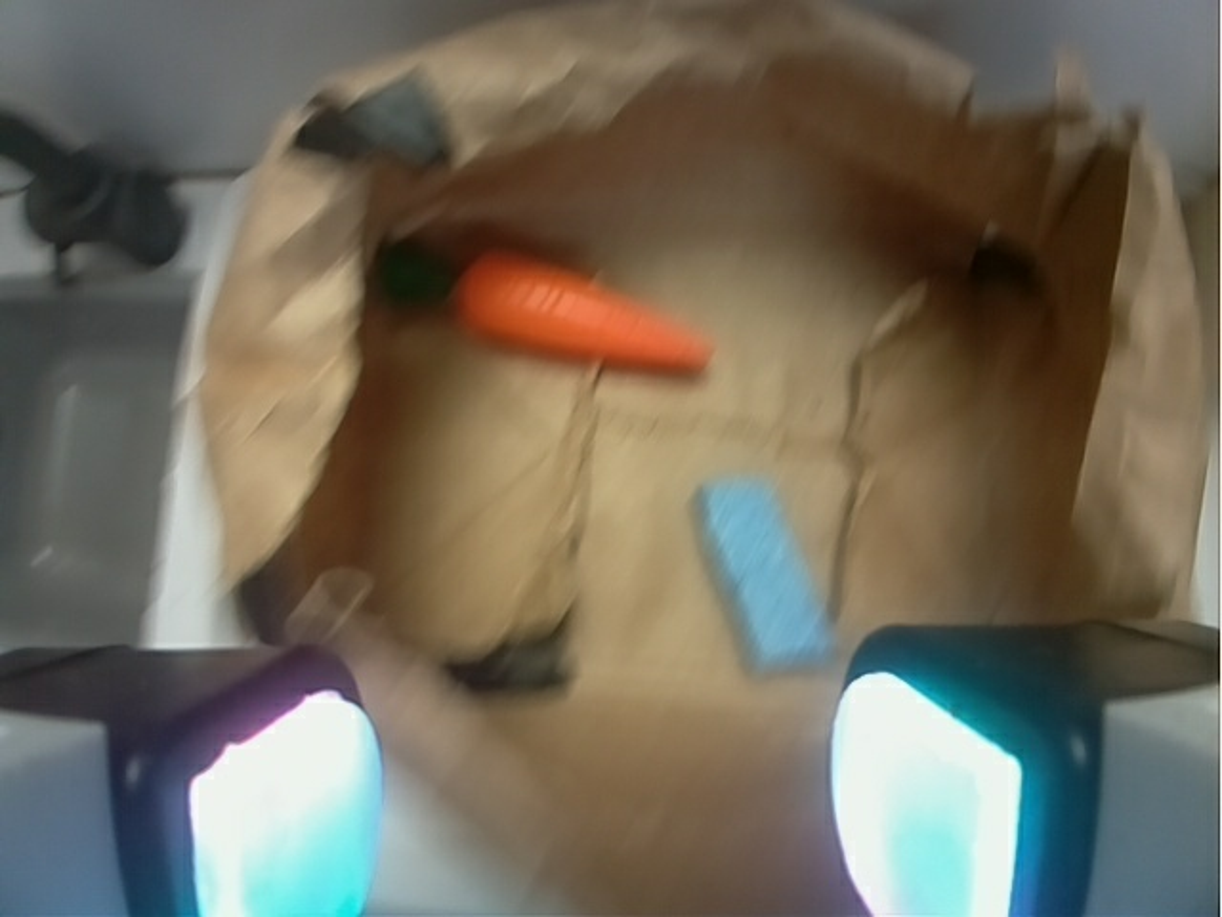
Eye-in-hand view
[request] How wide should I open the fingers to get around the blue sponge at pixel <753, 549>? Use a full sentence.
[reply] A gripper closing on the blue sponge at pixel <753, 549> needs an opening of about 3.0 cm.
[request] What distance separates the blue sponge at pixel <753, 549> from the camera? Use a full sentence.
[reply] The blue sponge at pixel <753, 549> appears at a camera distance of 22.4 cm.
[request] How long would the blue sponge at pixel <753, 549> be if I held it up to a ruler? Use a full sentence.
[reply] The estimate for the length of the blue sponge at pixel <753, 549> is 7.1 cm.
